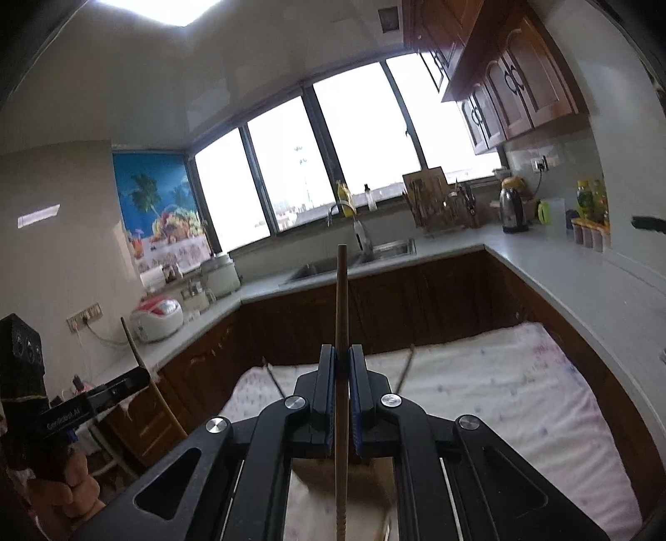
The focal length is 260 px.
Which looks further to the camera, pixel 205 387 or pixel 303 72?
pixel 303 72

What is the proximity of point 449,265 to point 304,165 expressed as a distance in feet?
4.548

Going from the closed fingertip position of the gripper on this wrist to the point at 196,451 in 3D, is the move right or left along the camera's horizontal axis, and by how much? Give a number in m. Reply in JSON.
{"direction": "left", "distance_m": 0.040}

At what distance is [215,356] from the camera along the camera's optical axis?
48.49 inches

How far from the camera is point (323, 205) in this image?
1947 mm

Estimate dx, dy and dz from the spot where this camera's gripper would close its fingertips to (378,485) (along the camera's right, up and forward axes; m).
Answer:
(0.046, -0.192, 0.095)

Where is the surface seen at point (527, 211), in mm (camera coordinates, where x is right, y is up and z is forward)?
(1086, 424, 1125)

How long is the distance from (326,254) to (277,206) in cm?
62.8

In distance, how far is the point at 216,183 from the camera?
6.861 feet

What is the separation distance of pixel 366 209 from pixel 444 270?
0.805m

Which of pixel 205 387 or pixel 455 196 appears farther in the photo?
pixel 455 196

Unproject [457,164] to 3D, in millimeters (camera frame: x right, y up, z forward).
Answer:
(883, 893, 1588)

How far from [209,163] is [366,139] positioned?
4.907 feet

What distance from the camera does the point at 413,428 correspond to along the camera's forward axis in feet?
0.204

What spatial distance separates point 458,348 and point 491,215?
127.9cm

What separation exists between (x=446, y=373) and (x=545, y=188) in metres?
1.355

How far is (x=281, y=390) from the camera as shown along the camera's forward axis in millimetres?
589

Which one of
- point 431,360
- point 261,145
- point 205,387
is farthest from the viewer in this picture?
point 261,145

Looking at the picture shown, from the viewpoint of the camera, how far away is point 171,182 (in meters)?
1.814

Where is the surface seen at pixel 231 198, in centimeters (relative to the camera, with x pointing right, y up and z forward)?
(-96.9, 79.2, 210.9)

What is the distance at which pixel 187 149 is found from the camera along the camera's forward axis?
6.445 feet

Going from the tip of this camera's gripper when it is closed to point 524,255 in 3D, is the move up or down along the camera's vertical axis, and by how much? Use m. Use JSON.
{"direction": "up", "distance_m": 0.148}

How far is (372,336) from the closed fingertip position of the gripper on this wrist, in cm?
128.9

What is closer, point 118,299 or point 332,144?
point 118,299

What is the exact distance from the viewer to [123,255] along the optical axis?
123.9cm

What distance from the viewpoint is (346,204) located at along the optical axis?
168.6cm

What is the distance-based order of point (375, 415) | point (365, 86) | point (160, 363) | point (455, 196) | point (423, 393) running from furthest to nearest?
point (365, 86) > point (455, 196) > point (160, 363) > point (423, 393) > point (375, 415)
